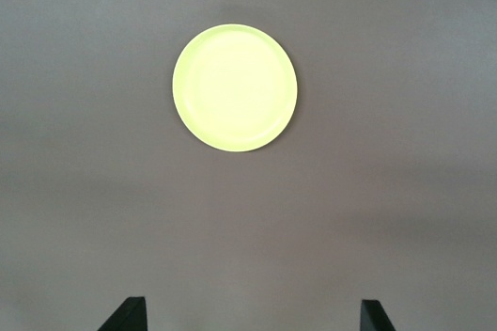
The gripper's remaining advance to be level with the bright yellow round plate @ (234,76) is 40.6 centimeters.
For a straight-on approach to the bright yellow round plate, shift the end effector 5.6 centimeters left and 16.4 centimeters up.
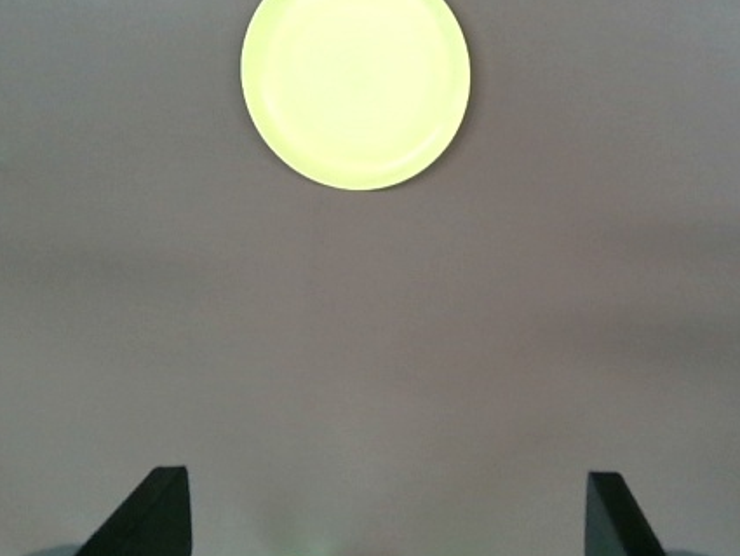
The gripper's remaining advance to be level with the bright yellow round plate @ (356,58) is 41.2 centimeters.
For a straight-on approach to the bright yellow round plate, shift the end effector 5.4 centimeters left and 16.5 centimeters up.
